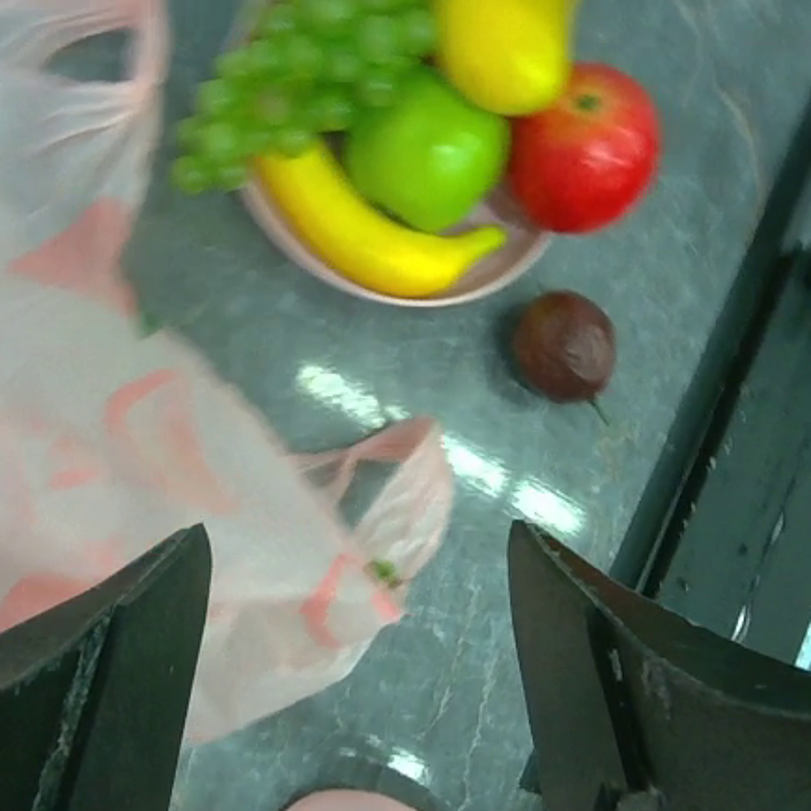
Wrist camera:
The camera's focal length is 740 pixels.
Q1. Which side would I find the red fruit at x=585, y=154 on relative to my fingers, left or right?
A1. Right.

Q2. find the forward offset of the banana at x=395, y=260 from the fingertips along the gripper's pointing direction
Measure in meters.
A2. Approx. 0.233m.

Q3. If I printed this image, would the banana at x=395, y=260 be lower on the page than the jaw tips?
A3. No.

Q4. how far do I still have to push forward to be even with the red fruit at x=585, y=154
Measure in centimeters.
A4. Approx. 25.2cm.

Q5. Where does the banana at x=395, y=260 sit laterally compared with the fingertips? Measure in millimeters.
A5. 17mm to the right.

